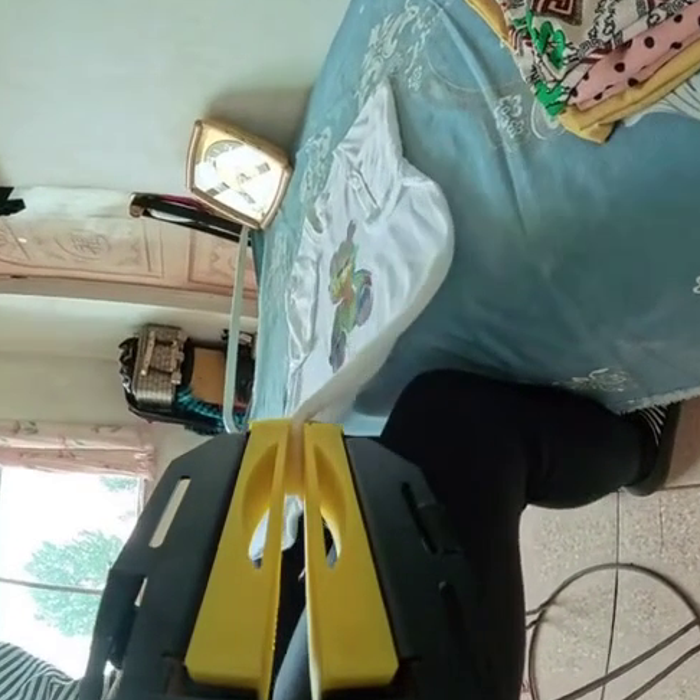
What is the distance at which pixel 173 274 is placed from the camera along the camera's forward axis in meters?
3.068

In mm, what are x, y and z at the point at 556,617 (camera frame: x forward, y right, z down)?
(994, 684, 780)

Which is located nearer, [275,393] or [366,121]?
[366,121]

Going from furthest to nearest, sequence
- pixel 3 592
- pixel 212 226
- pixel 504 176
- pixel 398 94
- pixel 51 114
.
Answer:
pixel 3 592, pixel 212 226, pixel 51 114, pixel 398 94, pixel 504 176

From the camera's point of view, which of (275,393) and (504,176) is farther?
(275,393)

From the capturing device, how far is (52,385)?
12.402 feet

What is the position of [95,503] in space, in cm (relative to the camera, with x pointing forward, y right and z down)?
(378.6, -291.7, 166.3)

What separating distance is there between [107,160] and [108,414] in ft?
10.216

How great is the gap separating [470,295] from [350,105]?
875 millimetres

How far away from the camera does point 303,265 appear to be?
1266mm

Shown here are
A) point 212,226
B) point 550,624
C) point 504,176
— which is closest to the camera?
point 504,176

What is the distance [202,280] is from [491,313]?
3.068 metres

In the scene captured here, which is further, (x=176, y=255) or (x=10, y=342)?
(x=10, y=342)

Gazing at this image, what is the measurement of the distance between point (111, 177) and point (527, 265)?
88.68 inches

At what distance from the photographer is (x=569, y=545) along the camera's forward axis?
1.048m

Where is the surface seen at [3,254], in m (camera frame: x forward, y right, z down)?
(2.454, -2.668, -0.923)

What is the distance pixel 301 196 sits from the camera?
1506 mm

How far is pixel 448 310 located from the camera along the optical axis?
55.1 centimetres

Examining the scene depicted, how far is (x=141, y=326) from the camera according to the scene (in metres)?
3.593

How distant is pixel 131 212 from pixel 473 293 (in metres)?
2.299

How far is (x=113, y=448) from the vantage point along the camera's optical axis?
3.835 metres

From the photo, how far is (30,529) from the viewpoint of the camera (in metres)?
3.395

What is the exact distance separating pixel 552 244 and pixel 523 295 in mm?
76
